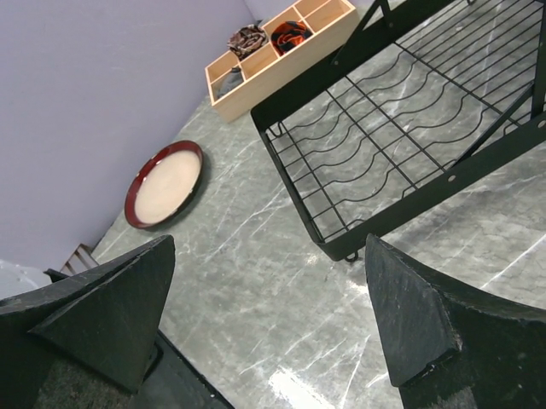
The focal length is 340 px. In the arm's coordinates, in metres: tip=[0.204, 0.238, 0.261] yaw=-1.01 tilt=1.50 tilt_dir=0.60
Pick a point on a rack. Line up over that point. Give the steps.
Rack: at (427, 101)
Going straight down, the gripper lands at: (405, 350)
Offset right in the image ≈ 0.095 m
Offset up in the image ≈ 0.310 m
Image right, in the arm's axes = (cos(yaw), sin(yaw)) = (cos(-1.01), sin(-1.01)) = (0.532, -0.847)
Image up, in the arm's axes = (-sin(yaw), cos(yaw)) = (0.847, 0.532)
Move = offset right × image right + offset up × image up = 0.095 × (0.532, -0.847) + 0.310 × (0.847, 0.532) = (0.313, 0.084) m
Target = tip + move = (0.204, 0.238) + (0.313, 0.084) = (0.517, 0.322) m
Length of the move = √(0.313² + 0.084²) = 0.324 m
Lined up already (within 0.02 m)? 0.324 ≥ 0.02, so no
